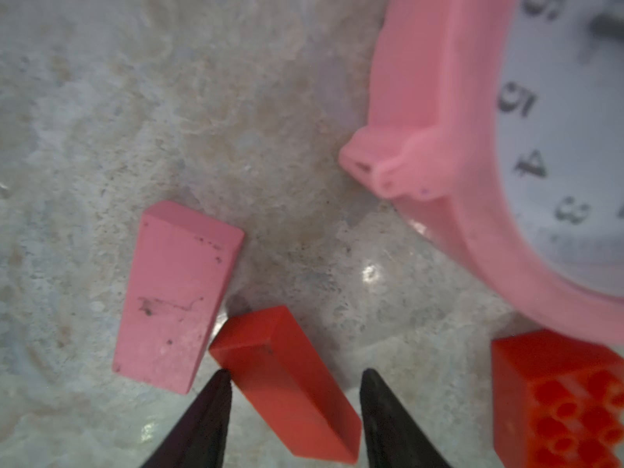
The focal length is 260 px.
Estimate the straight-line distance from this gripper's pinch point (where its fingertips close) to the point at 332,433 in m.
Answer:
0.020

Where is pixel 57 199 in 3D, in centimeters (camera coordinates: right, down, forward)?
(-8.9, -1.1, 8.6)

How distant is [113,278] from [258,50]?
0.092 meters

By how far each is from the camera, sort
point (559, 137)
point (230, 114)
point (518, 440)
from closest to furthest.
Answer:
1. point (559, 137)
2. point (230, 114)
3. point (518, 440)

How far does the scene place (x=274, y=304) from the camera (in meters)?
0.103

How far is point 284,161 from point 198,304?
0.052 meters

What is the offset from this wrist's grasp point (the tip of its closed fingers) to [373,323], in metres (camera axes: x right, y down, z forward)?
(0.029, -0.017, 0.013)

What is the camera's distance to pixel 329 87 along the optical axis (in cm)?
8.0

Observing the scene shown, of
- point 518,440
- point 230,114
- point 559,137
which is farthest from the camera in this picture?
point 518,440

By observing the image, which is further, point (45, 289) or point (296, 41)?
point (45, 289)

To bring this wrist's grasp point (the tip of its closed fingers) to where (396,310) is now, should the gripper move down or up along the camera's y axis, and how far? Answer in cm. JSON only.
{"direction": "up", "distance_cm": 2.2}

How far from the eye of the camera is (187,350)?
0.089m

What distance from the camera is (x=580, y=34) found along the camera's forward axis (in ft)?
0.181

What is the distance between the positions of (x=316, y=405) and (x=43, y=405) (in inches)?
5.16

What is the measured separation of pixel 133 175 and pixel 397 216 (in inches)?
3.59

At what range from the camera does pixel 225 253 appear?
3.06 inches

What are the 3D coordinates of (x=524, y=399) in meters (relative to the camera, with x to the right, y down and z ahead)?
(0.075, 0.055, 0.098)

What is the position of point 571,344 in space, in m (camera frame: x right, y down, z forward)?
(0.095, 0.038, 0.102)

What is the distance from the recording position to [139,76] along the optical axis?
0.076 metres

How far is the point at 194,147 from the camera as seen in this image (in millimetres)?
83

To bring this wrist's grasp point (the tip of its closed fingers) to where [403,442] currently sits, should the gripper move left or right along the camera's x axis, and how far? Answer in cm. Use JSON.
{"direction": "right", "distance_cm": 2.6}

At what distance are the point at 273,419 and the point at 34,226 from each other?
0.359 feet

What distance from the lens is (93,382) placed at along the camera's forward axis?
0.370 feet

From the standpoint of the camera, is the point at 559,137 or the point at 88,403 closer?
the point at 559,137

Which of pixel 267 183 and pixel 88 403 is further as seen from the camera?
pixel 88 403

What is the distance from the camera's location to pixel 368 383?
8.6cm

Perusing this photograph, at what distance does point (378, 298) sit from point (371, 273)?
0.011 meters
